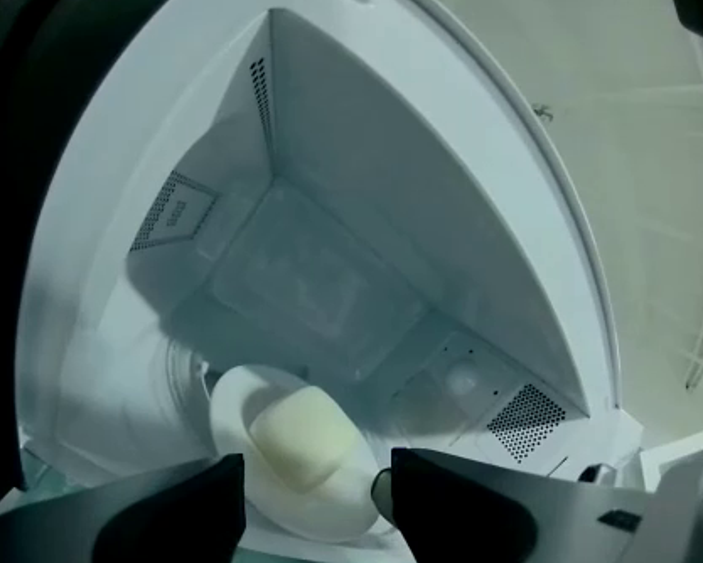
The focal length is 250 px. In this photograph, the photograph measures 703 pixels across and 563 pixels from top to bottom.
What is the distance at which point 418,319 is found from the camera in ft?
1.226

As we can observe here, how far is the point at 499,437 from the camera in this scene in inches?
7.30

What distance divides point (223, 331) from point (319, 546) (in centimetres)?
20.7

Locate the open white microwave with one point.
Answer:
(326, 160)

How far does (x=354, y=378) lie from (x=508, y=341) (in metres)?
0.232

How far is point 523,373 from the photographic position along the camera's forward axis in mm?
209

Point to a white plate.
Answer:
(236, 405)

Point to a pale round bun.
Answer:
(307, 437)

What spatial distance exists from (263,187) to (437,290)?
228 millimetres

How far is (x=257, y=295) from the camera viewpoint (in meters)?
0.311

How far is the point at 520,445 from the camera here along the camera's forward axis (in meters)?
0.168

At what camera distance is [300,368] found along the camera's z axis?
0.976 feet

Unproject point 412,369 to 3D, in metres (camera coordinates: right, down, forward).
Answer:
(0.082, 0.114, 0.322)

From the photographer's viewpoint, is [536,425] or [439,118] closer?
[439,118]

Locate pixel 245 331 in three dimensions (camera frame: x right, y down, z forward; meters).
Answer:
(-0.121, 0.055, 0.272)

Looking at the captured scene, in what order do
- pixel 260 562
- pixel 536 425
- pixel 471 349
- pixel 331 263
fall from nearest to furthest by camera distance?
1. pixel 260 562
2. pixel 536 425
3. pixel 471 349
4. pixel 331 263

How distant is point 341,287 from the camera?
1.128 ft

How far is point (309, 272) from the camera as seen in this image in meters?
0.328

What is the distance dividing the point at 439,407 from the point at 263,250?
27.3 cm

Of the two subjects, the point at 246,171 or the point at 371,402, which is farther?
the point at 371,402
